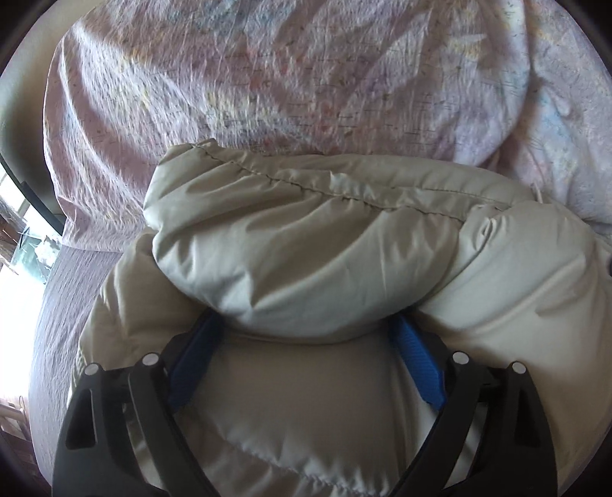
For my depth test, please say which of the spot at pixel <453, 395> and the spot at pixel <142, 161> is the farther object.
A) the spot at pixel <453, 395> B) the spot at pixel <142, 161>
B)

For this image, determine the depth of the spot at pixel <139, 231>.
A) 0.364 m B) 0.200 m C) 0.060 m D) 0.110 m
B)

how much farther is the spot at pixel <138, 191> compared to the spot at pixel <433, 359>
A) 0.092 m B) 0.147 m
A)

Estimate, in the real 3D scene, the distance from the spot at pixel <138, 191> to the spot at pixel <433, 359>.
A) 0.230 m B) 0.122 m
A)

